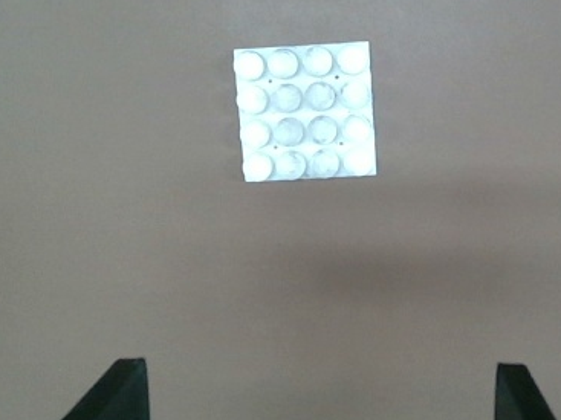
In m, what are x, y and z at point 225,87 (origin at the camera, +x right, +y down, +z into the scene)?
(-0.051, -0.118, 0.572)

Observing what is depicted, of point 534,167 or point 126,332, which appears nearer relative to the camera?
point 534,167

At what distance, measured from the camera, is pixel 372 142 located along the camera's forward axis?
1.834 feet

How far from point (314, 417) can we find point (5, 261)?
355 mm

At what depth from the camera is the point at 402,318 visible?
1.956ft

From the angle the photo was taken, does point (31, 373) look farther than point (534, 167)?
Yes

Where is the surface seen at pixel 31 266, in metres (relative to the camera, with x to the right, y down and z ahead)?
(-0.250, 0.055, 0.648)

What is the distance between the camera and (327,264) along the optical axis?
0.596 metres

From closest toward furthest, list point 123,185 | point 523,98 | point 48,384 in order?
point 523,98 → point 123,185 → point 48,384

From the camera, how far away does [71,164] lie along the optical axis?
2.021 feet

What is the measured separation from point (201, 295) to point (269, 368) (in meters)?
0.104

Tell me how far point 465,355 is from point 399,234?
144 mm

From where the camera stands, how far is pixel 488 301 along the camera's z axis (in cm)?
57.8

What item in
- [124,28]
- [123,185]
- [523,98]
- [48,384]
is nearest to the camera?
[523,98]

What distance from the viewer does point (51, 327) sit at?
661mm

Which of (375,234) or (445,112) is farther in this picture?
(375,234)

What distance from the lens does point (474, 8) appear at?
1.690 feet

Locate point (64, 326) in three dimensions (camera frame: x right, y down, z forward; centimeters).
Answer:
(-21.9, 11.8, 65.8)

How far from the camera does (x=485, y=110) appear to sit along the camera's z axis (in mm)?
535

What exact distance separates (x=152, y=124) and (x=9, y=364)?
0.302m

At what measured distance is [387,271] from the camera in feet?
1.927

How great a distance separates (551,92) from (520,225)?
5.19 inches

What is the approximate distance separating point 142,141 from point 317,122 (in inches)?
6.79
